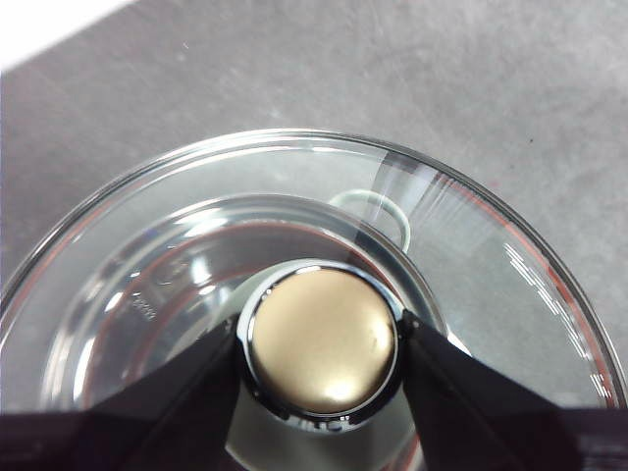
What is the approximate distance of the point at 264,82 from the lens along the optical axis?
569 millimetres

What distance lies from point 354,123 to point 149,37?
0.983 feet

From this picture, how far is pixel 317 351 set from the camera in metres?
0.10

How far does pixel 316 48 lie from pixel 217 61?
0.13 meters

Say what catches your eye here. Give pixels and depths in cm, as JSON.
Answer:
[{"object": "knob", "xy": [321, 351], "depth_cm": 10.5}]

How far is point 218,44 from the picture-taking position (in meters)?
0.60

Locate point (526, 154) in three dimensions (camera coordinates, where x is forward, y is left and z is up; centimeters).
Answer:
(54.0, -24.8, 9.8)

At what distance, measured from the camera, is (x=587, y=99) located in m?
0.59

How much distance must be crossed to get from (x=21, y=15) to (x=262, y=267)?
1.818 feet

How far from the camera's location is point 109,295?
192 millimetres

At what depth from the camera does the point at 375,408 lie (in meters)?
0.10

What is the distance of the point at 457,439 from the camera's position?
8.6 cm

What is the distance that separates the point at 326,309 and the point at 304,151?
122 millimetres

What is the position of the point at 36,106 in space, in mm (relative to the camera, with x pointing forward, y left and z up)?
(525, 334, 152)

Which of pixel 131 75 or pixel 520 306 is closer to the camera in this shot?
pixel 520 306

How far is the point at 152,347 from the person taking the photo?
0.19 m

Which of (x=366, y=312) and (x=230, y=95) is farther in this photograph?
(x=230, y=95)
